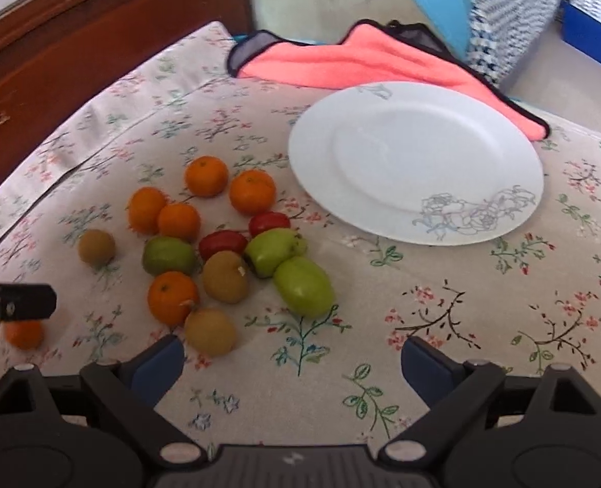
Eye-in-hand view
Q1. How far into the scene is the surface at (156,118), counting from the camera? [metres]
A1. 0.376 metres.

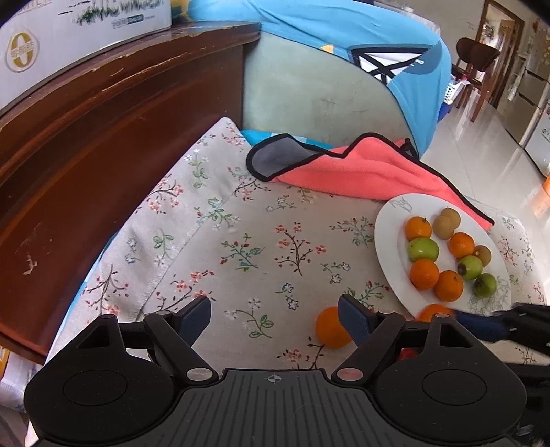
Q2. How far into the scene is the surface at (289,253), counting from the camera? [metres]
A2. 0.243 metres.

